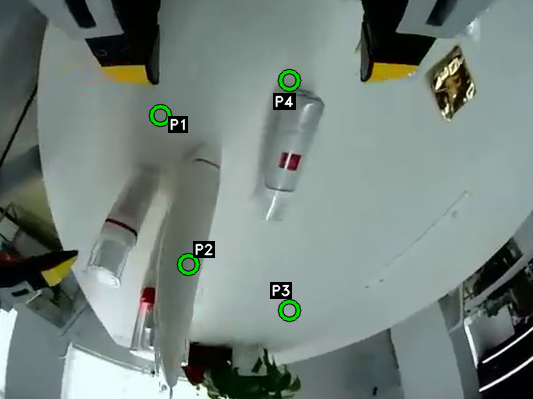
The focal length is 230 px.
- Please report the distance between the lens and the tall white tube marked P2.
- 9.9 cm
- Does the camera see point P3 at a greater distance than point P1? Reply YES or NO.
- YES
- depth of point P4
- 16.1 cm
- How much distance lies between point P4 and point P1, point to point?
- 11.3 cm
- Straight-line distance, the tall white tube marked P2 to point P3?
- 44.6 cm
